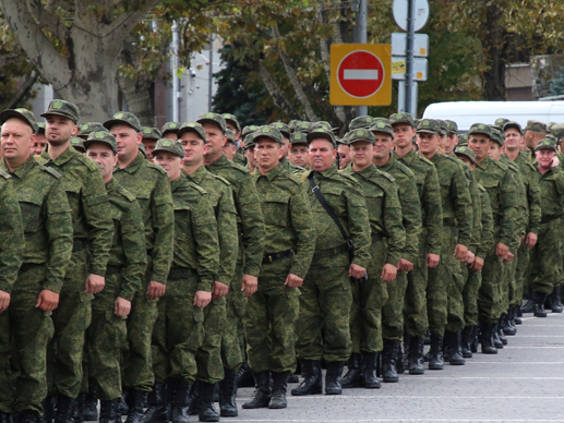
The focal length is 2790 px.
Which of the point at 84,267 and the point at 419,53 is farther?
the point at 419,53

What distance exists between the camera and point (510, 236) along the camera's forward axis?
28.0 meters

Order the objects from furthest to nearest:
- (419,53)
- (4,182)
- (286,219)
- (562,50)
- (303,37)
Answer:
(562,50) > (303,37) > (419,53) > (286,219) > (4,182)

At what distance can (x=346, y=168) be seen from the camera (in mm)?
22806

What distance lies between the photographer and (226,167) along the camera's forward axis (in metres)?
20.4

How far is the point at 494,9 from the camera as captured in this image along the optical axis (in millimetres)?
75000

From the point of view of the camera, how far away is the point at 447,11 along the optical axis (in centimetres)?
6849

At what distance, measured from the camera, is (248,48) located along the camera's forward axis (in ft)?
208

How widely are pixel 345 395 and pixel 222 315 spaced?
2459mm

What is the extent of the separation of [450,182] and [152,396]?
6.78 metres

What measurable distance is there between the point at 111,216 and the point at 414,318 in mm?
7235

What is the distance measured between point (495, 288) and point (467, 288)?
93cm

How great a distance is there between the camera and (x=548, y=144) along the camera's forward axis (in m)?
33.8

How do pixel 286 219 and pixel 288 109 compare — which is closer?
pixel 286 219

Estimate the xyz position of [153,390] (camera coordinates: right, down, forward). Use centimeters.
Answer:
(-89, 125, 1946)

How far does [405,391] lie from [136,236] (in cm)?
465

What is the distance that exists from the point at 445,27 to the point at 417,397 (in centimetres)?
4903

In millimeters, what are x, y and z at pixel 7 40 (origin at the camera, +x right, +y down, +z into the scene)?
(-5409, -3361, 55157)

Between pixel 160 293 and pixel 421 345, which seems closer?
pixel 160 293

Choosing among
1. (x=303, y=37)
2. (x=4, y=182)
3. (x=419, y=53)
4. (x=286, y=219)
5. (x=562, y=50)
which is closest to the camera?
(x=4, y=182)

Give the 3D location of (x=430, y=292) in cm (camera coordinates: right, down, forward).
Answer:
(134, 73, 2513)

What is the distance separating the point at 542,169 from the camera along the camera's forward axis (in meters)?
34.1

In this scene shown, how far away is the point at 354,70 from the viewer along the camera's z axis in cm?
3068
